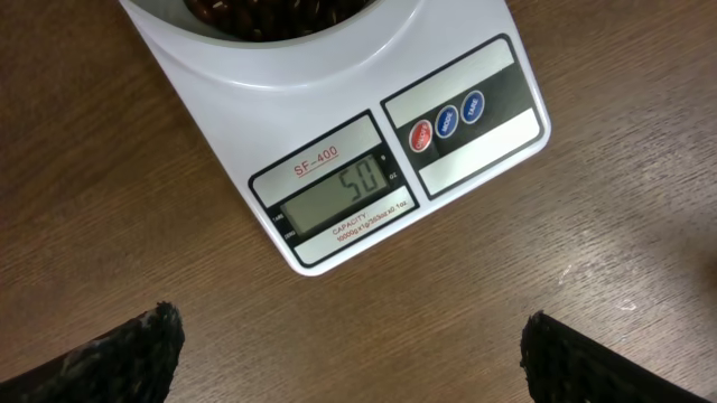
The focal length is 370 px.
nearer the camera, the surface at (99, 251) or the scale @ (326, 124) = scale @ (326, 124)
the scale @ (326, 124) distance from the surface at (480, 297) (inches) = 5.3
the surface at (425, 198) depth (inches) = 7.4
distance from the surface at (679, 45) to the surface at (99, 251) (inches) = 13.3
